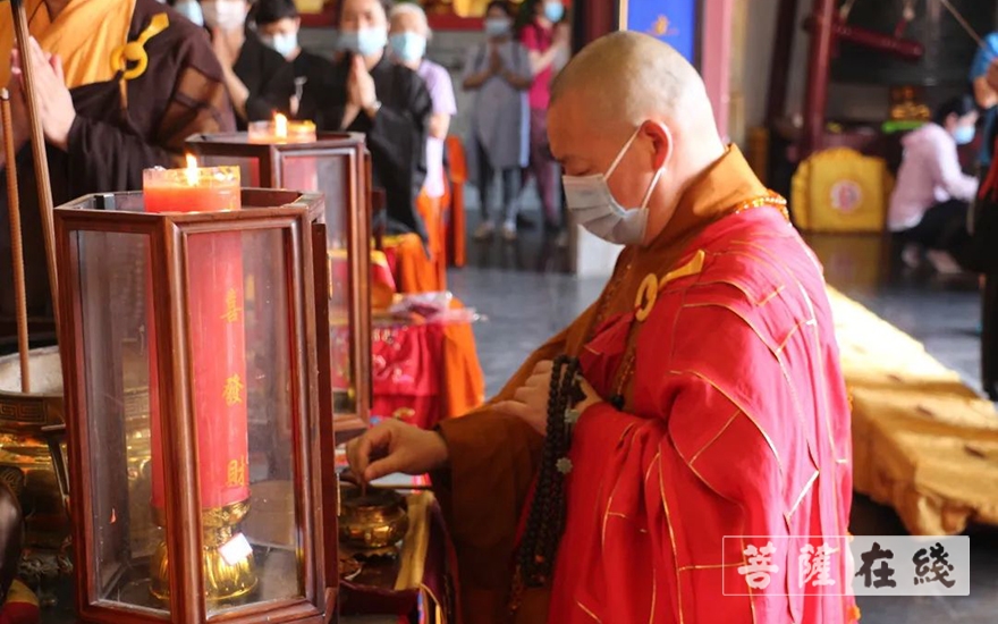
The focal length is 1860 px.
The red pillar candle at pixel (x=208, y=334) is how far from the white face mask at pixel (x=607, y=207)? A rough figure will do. 0.7 meters
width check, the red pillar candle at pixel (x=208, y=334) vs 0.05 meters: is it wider yes
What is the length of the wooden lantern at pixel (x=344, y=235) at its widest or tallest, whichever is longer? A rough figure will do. 0.4 meters
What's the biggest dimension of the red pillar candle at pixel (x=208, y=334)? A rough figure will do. 0.3 meters
